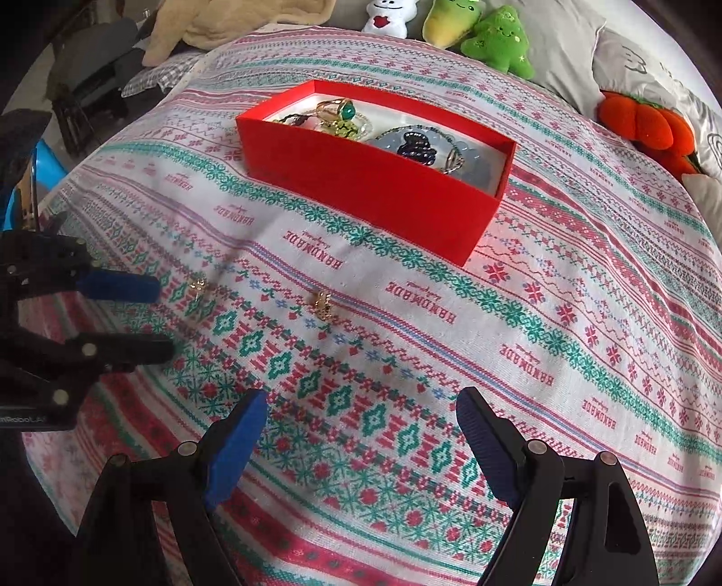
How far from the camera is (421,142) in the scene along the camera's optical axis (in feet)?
0.449

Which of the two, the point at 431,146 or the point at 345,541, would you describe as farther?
the point at 431,146

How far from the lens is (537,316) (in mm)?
144

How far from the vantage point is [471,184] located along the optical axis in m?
0.136

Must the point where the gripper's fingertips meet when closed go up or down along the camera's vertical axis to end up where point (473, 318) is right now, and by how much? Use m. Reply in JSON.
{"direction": "up", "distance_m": 0.035}

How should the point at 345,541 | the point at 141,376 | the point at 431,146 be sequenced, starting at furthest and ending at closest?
the point at 431,146
the point at 141,376
the point at 345,541

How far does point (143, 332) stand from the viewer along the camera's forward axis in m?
0.122

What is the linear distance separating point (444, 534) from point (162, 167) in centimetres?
32.4

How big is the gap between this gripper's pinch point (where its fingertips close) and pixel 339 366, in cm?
1.7

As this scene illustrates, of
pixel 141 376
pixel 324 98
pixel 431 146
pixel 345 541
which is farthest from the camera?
pixel 324 98

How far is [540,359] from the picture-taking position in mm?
133

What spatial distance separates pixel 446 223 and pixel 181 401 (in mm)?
161

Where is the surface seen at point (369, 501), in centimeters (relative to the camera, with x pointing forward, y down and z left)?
(9.3, 7.4, -0.3)

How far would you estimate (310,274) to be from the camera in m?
0.153

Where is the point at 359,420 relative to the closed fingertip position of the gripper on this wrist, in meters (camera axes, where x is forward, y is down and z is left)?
(-0.015, 0.009, 0.002)

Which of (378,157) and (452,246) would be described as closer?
(378,157)

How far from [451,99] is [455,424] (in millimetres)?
346

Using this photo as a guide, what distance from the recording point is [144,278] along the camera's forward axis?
0.410 feet

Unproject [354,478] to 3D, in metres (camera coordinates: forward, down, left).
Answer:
(0.099, 0.066, 0.003)

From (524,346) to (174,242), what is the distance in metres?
0.229

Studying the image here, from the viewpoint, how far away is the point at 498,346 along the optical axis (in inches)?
5.28

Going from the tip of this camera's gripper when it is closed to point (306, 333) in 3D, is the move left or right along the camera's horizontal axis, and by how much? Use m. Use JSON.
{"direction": "left", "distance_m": 0.029}

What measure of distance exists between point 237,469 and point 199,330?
8.1cm

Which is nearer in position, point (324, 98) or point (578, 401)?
point (578, 401)

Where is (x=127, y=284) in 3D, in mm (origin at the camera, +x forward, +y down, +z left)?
(115, -18, 133)

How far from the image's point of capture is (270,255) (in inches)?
6.03

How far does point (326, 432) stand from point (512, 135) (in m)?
0.343
